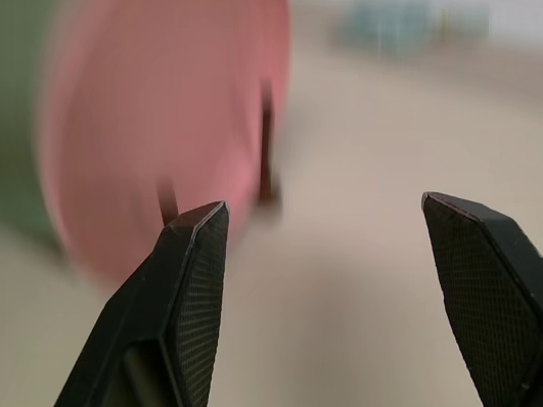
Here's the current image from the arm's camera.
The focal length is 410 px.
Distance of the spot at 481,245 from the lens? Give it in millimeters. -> 71 millimeters.
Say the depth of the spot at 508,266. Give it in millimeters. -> 65 millimeters.
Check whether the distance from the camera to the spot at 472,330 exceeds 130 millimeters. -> No.
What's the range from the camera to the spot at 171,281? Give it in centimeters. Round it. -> 7 centimeters.
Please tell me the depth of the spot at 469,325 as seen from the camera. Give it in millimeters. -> 77 millimeters.
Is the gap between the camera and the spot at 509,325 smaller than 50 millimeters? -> No.
